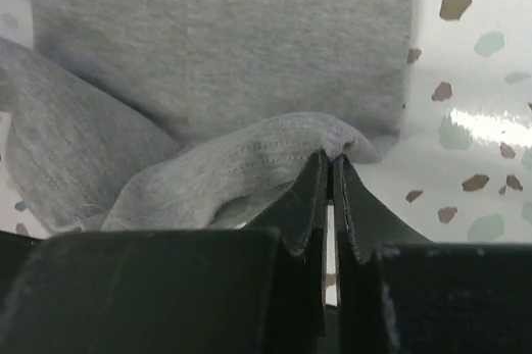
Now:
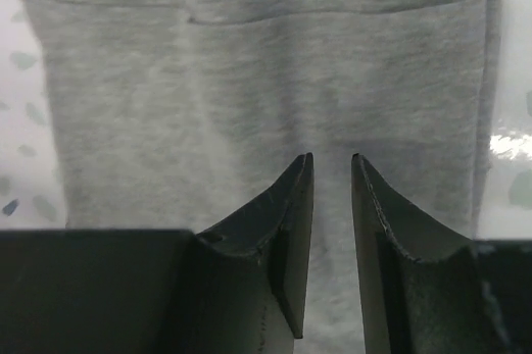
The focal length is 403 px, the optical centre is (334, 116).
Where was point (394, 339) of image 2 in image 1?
on the gripper
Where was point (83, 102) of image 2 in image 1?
out of view
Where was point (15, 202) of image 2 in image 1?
out of view
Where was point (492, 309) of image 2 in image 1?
on the gripper
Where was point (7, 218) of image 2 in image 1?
out of view
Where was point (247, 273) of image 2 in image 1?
on the gripper
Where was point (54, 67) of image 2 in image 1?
out of view
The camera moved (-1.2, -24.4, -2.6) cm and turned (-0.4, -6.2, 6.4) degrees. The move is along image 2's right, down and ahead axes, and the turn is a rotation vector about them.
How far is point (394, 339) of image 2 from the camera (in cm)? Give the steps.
In image 1: it moves with the camera, so can't triangulate
Depth ≈ 5.7 cm
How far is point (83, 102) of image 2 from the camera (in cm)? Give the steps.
In image 1: out of view, so can't triangulate
Depth ≈ 19.1 cm
